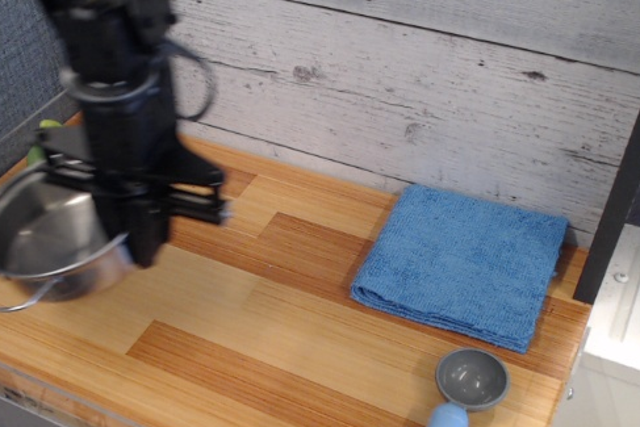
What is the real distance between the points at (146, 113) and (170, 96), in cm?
2.5
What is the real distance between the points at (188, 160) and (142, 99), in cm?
3.8
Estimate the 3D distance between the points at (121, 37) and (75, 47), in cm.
2.3
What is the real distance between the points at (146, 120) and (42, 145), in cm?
6.1
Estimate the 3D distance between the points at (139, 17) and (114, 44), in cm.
1.6
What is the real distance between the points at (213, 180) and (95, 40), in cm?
8.2
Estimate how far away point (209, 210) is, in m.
0.388
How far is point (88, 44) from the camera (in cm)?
33.2
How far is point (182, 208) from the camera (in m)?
0.394
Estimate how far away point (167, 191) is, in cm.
39.6
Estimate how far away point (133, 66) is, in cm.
34.2
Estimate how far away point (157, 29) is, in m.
0.339
